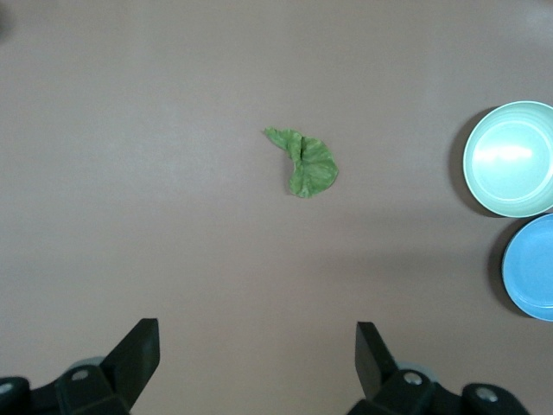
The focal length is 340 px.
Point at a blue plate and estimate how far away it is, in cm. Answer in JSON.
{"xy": [530, 268], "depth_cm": 59.7}
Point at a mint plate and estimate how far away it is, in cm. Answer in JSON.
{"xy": [510, 159], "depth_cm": 57.8}
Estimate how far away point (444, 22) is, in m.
0.572
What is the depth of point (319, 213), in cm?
60.4
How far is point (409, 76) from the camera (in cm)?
58.1
